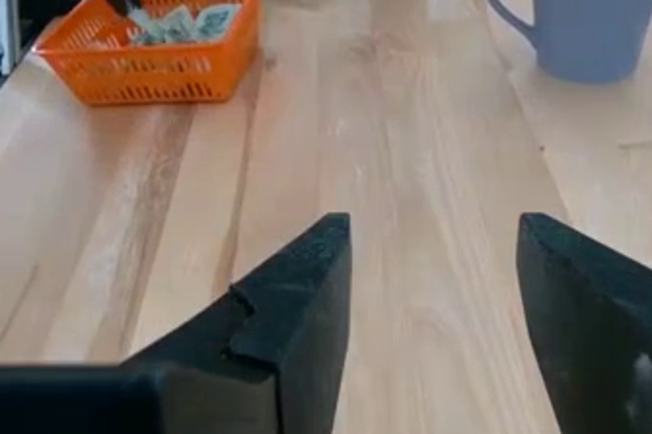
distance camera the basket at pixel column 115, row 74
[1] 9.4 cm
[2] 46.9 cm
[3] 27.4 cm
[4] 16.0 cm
2
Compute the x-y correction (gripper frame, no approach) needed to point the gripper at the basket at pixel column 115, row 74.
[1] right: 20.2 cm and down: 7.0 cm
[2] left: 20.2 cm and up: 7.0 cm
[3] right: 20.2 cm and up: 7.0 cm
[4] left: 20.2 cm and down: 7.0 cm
4
